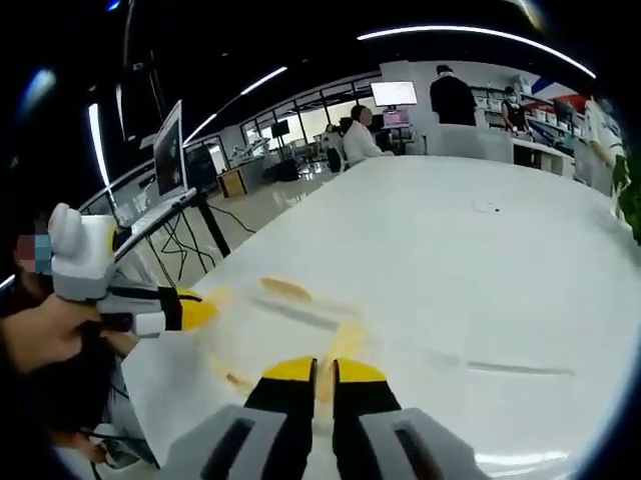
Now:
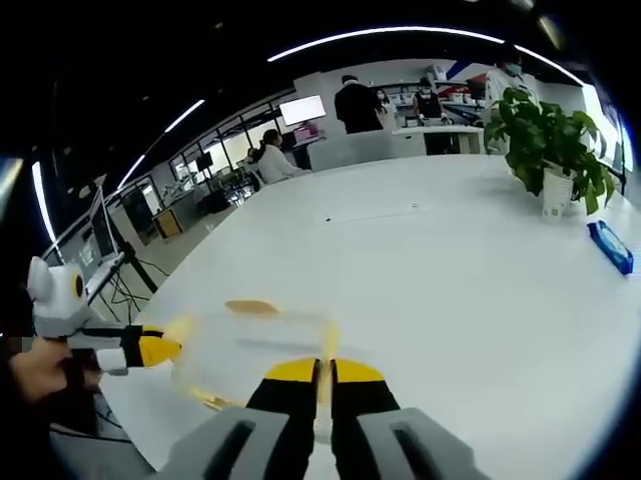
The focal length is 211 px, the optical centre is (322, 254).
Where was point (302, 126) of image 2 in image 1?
[391, 110]
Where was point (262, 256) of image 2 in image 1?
[432, 234]
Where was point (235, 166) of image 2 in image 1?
[311, 140]
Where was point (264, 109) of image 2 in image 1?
[346, 89]
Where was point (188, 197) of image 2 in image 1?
[257, 162]
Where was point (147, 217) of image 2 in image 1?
[211, 175]
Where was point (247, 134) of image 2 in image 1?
[327, 110]
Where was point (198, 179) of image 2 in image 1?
[271, 146]
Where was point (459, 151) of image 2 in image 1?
[540, 171]
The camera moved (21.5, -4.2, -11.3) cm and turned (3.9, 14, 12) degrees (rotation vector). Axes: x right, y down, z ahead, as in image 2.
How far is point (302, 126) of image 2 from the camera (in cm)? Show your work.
Match in image 1: (391, 110)
Lens distortion: too large to triangulate
Estimated depth ~ 241.1 cm
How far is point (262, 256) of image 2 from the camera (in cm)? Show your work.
Match in image 1: (432, 234)
Lens distortion: too large to triangulate
Estimated depth ~ 44.6 cm
